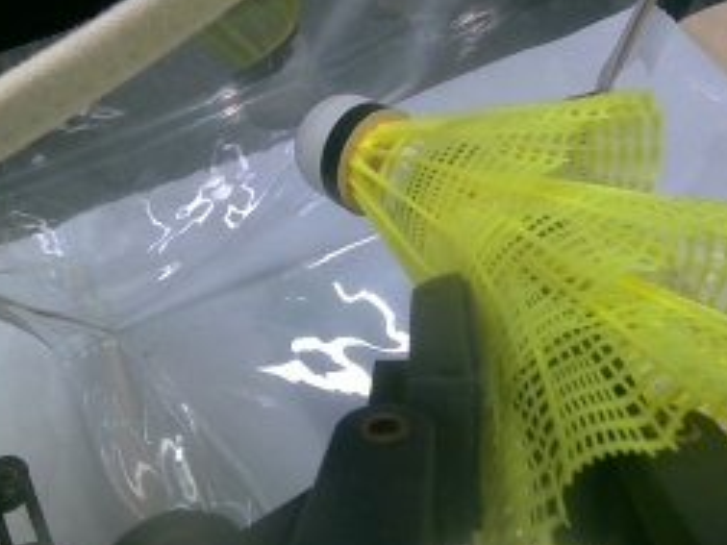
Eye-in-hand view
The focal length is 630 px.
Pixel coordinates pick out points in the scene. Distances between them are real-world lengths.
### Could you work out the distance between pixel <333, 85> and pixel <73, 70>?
26 centimetres

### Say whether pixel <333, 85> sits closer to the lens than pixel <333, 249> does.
nope

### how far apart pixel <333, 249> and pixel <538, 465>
22 centimetres

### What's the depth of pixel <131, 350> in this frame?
27 centimetres

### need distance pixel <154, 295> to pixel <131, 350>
3 centimetres

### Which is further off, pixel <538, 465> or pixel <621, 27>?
pixel <621, 27>

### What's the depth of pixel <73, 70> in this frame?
9 centimetres

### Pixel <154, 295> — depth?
29 centimetres

